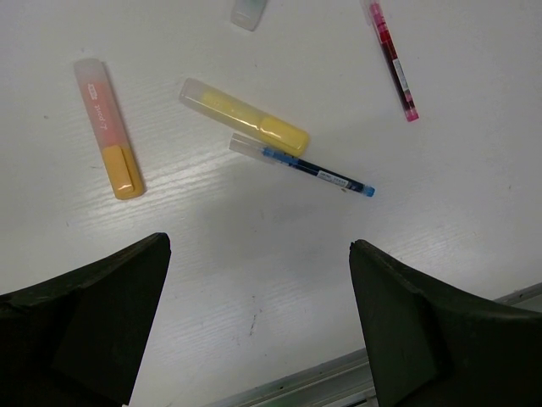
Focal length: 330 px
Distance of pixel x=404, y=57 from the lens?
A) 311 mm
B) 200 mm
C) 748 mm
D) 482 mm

A

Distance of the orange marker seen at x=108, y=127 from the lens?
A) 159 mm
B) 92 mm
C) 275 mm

C

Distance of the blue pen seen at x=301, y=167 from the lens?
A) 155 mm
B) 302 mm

B

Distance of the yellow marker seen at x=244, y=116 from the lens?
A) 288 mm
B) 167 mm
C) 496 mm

A

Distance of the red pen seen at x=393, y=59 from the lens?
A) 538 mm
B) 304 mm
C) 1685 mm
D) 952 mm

B

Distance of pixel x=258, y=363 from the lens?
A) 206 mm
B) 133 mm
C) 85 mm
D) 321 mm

D

